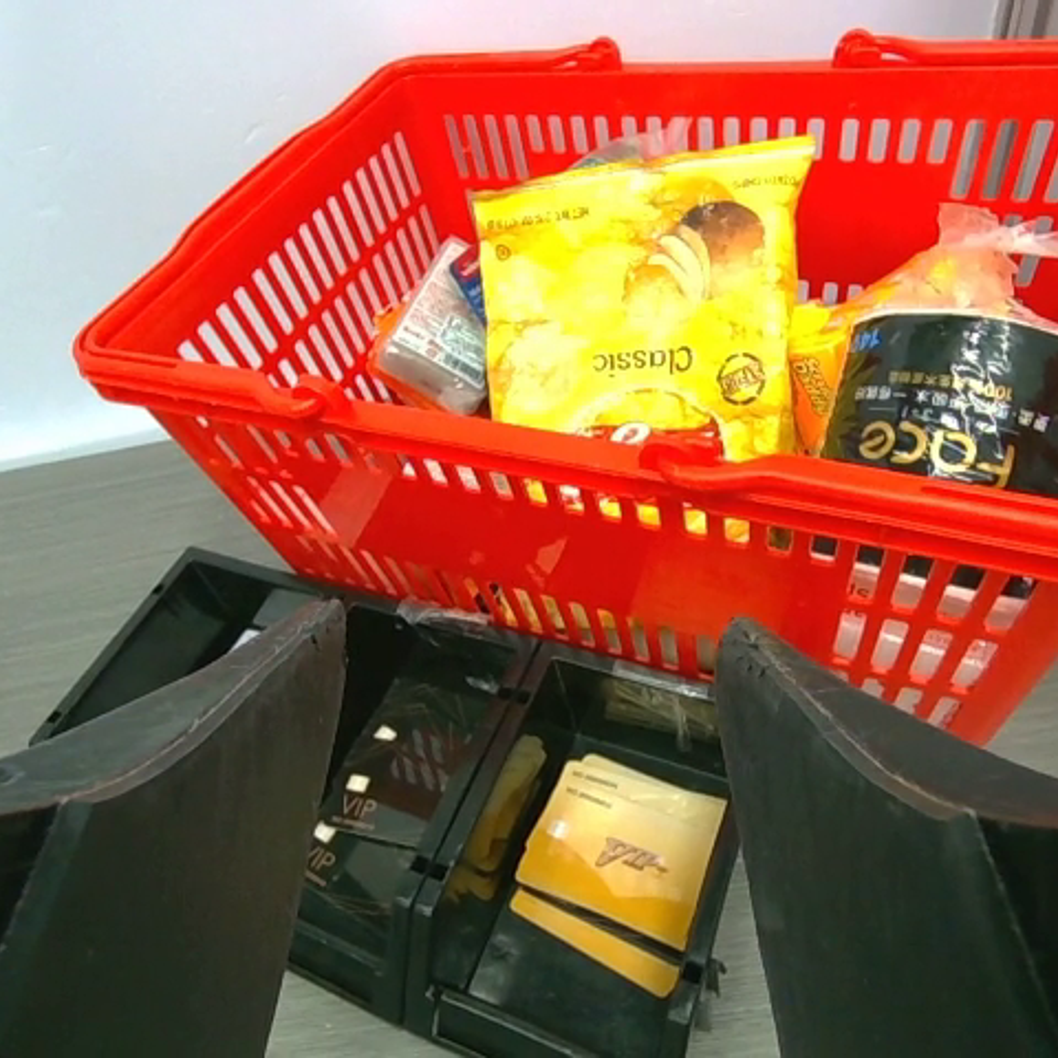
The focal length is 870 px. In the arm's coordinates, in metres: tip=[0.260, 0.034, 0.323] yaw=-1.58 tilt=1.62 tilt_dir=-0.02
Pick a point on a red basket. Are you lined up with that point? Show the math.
Red basket: at (893, 574)
Going straight down, the gripper lands at: (663, 1001)
Offset right in the image: about 0.096 m
Offset up in the image: about 0.093 m
Image right, in the arm's axes = (cos(yaw), sin(yaw)) = (cos(-1.58), sin(-1.58)) = (-0.009, -1.000)
Image up, in the arm's axes = (-sin(yaw), cos(yaw)) = (1.000, -0.009)
Move = offset right * image right + offset up * image up = 0.096 * (-0.009, -1.000) + 0.093 * (1.000, -0.009) = (0.092, -0.097) m
Goal = tip + move = (0.260, 0.034) + (0.092, -0.097) = (0.352, -0.063) m
Length of the move = sqrt(0.092^2 + (-0.097)^2) = 0.134 m
Lined up (within 0.02 m)? 0.134 >= 0.02, so no
